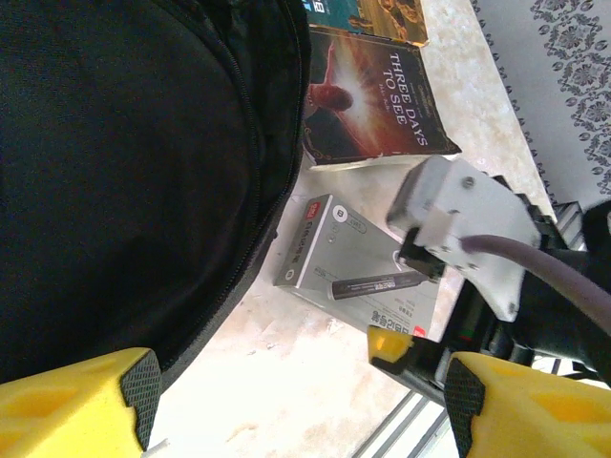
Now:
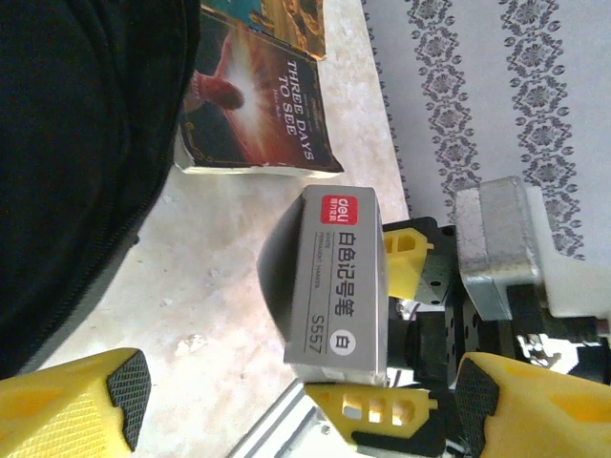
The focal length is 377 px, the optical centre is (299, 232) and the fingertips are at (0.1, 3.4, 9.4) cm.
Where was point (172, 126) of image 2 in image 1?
[297, 126]
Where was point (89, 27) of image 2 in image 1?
[225, 63]
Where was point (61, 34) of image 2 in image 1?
[206, 74]
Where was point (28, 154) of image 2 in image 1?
[192, 166]
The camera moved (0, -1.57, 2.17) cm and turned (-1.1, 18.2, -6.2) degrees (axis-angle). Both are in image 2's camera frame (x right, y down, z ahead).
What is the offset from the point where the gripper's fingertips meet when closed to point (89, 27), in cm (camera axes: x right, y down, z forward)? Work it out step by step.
Match in image 1: (225, 63)
Lens distortion: small, but the point shifts too little to triangulate reliably
Depth by eye ≈ 19.1 cm
Right of the camera ≈ -10.8 cm
Down from the camera ≈ -10.6 cm
From the fingertips = (right, down, depth) − fingertips = (-10.8, -10.6, 19.1) − (0.1, 3.4, 9.4) = (-10.9, -14.0, 9.7) cm
Would closing now pinch that exact spot? no
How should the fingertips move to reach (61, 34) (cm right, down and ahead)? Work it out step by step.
Match in image 1: (206, 74)
Lens distortion: small, but the point shifts too little to triangulate reliably
Depth by eye ≈ 18.4 cm
Right of the camera ≈ -11.8 cm
Down from the camera ≈ -9.8 cm
From the fingertips = (right, down, depth) − fingertips = (-11.8, -9.8, 18.4) − (0.1, 3.4, 9.4) = (-11.9, -13.2, 9.0) cm
Would closing now pinch that exact spot? no
